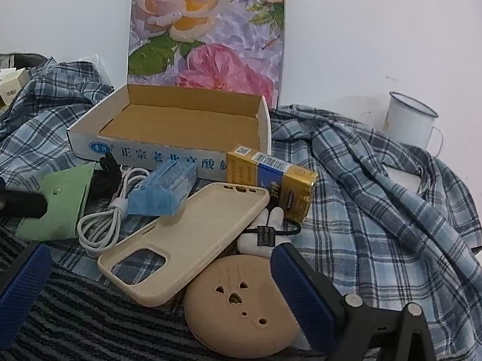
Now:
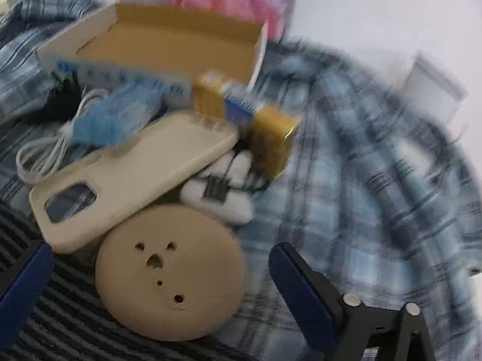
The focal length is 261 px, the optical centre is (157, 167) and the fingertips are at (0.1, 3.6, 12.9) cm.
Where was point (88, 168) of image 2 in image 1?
[145, 236]
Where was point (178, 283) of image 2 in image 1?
[258, 310]
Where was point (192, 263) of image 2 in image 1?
[264, 294]
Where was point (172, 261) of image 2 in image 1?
[247, 295]
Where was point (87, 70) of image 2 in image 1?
[122, 150]
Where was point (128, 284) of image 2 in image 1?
[218, 321]
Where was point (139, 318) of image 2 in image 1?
[235, 345]
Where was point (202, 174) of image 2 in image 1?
[249, 228]
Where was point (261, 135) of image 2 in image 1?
[290, 190]
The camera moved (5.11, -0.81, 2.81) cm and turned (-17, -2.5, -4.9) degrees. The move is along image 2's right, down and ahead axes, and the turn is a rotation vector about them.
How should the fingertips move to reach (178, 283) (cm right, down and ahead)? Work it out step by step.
Same point in image 1: (258, 310)
Lens distortion: too large to triangulate
Estimated depth ~ 12.2 cm
Right of the camera ~ 1.1 cm
Down from the camera ~ 5.9 cm
From the fingertips = (right, down, depth) - fingertips = (1.1, 5.9, 12.2) - (0.1, 3.6, 12.9) = (1.0, 2.3, -0.7) cm
Would the fingertips close on that exact spot? no
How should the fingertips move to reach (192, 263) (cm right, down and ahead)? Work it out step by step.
Same point in image 1: (264, 294)
Lens distortion: too large to triangulate
Estimated depth ~ 13.0 cm
Right of the camera ~ 1.9 cm
Down from the camera ~ 5.1 cm
From the fingertips = (right, down, depth) - fingertips = (1.9, 5.1, 13.0) - (0.1, 3.6, 12.9) = (1.8, 1.5, 0.1) cm
Would the fingertips close on that exact spot? maybe
